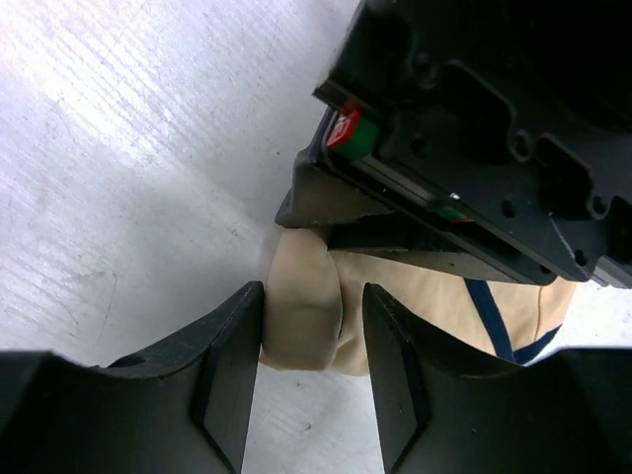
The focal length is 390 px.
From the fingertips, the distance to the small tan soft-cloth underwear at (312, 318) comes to 0.5 inches.
